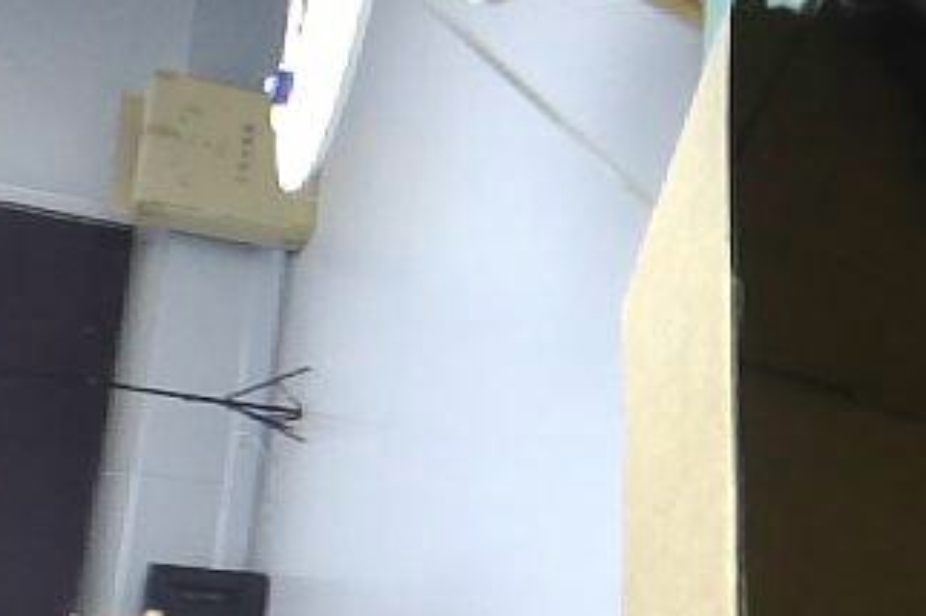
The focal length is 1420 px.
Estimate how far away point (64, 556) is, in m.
5.903
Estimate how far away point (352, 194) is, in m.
5.684
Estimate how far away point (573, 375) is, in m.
3.478
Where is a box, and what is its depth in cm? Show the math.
Location: (194, 159)
Edges: (207, 233), (232, 89)
Size in the image = √((232 − 207)² + (233 − 89)²) = 146 px
Actual size ≈ 66.9 cm
Distance = focal length × actual size / size in the image = 1420 × 66.9 / 146 = 650.7 cm
